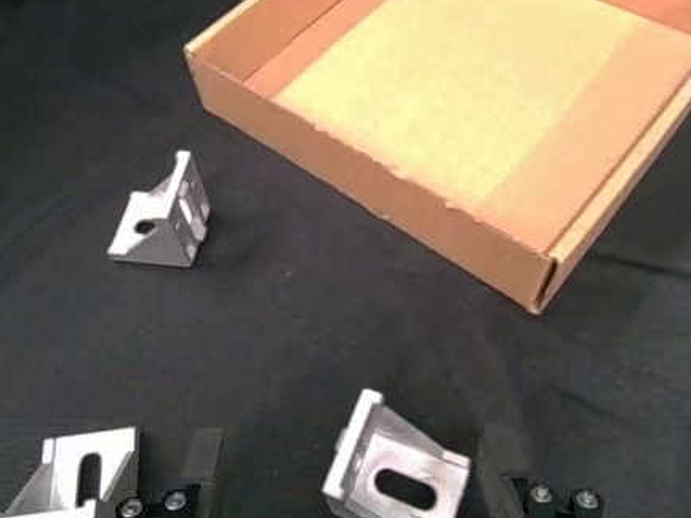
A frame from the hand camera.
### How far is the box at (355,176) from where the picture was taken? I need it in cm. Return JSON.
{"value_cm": 27.7}

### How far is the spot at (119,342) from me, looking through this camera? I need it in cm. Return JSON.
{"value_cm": 25.9}

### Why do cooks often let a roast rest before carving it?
Resting helps the meat hold on to its juices when it is cut.

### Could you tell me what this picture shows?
Three silver metal corner brackets and an open cardboard box sit on a dark surface, with parts of a black gripper visible at the bottom edge.

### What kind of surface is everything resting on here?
A black cloth

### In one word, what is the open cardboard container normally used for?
Storage

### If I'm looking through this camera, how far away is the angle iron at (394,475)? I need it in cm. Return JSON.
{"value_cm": 22.0}

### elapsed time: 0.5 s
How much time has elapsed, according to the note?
0.5 seconds

